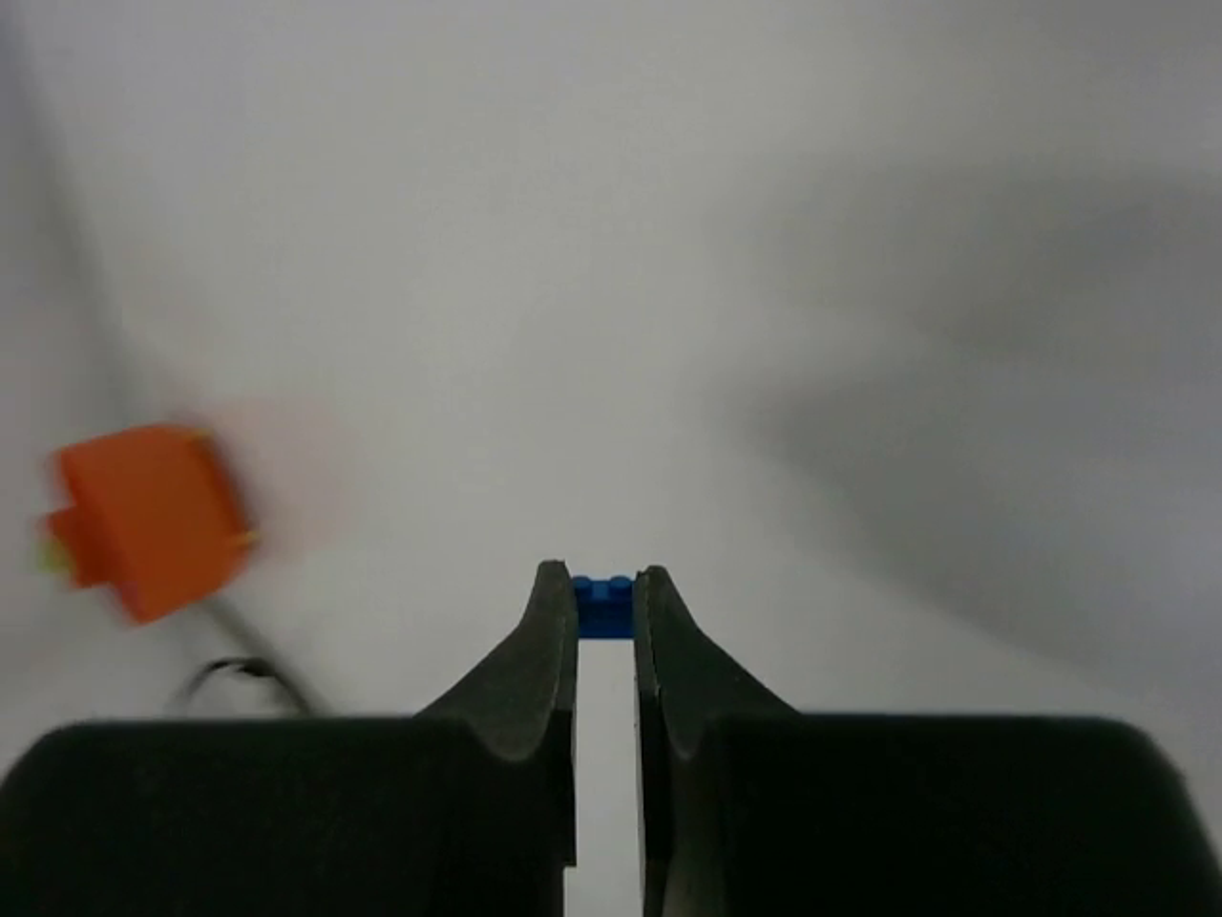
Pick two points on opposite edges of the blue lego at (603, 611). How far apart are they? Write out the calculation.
Physical size ≈ 1.1 cm
Opposite edges: (603, 581), (603, 639)
Size in the image = 639 − 581 = 58 px
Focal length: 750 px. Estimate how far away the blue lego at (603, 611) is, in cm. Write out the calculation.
Distance from the camera = focal length × physical size ÷ size in the image = 750 × 1.1 ÷ 58 = 14.2 cm
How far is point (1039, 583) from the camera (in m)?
0.174
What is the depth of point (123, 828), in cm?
3.1
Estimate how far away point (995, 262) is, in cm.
15.7
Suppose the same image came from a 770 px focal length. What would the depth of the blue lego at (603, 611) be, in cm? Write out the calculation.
Distance from the camera = focal length × physical size ÷ size in the image = 770 × 1.1 ÷ 58 = 14.6 cm
